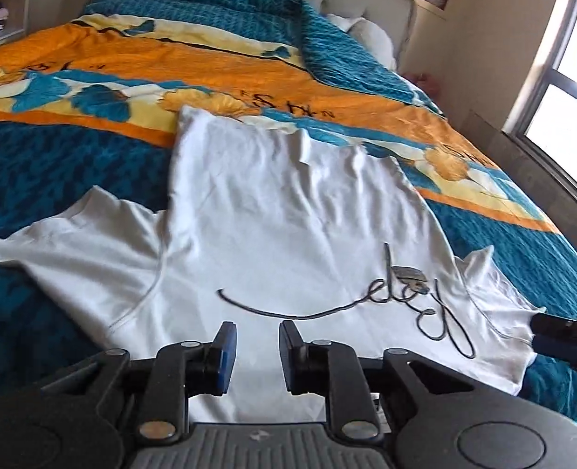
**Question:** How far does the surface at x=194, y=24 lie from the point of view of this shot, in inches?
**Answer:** Roughly 49.2 in.

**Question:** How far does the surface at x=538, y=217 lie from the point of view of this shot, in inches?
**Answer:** Roughly 29.9 in.

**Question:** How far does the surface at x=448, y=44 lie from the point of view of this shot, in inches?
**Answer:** Roughly 77.4 in.

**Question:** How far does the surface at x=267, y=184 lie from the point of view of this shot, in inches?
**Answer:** Roughly 18.8 in.

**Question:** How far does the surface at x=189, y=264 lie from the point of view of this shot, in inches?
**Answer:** Roughly 11.7 in.

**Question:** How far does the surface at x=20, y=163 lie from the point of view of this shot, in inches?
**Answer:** Roughly 12.7 in.

